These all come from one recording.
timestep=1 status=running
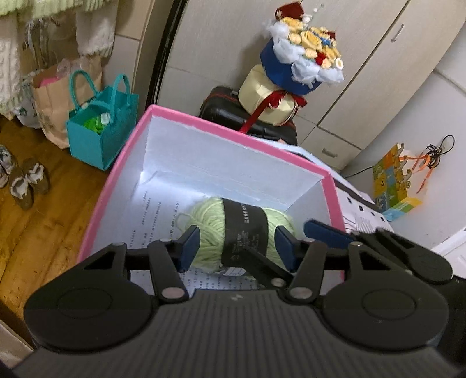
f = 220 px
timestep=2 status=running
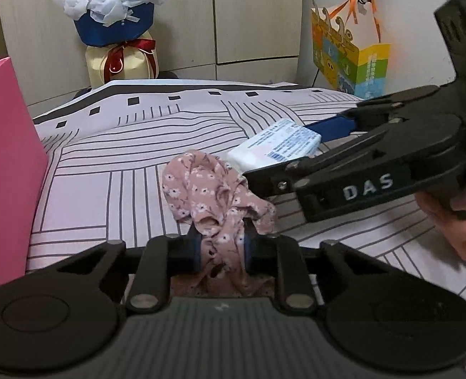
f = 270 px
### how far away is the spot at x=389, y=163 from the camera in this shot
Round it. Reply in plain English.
I'd estimate 9 cm.

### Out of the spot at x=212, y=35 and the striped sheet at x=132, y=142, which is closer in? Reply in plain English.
The striped sheet at x=132, y=142, it seems.

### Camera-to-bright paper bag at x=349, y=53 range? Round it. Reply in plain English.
Roughly 52 cm.

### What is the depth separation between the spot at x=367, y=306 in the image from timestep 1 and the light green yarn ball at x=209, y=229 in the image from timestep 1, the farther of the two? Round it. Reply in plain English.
Looks like 13 cm.

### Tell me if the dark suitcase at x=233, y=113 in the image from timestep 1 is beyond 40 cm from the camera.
yep

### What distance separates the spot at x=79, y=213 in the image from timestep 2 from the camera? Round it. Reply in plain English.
Around 18 cm.

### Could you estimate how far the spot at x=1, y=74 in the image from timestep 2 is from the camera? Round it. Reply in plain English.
Roughly 13 cm.

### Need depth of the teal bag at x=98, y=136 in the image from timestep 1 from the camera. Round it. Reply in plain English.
Roughly 60 cm from the viewpoint.

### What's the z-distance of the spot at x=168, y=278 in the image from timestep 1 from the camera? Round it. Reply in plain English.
Roughly 7 cm.

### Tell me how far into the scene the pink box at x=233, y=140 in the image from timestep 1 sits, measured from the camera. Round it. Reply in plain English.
It's 21 cm away.

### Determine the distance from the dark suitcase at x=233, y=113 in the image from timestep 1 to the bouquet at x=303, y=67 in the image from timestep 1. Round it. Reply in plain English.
About 29 cm, straight-line.

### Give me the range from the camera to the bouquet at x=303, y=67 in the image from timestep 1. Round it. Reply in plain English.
I'd say 47 cm.

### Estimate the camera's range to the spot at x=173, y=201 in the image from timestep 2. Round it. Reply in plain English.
Maybe 15 cm.

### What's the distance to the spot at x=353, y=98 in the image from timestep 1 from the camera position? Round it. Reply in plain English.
The depth is 81 cm.

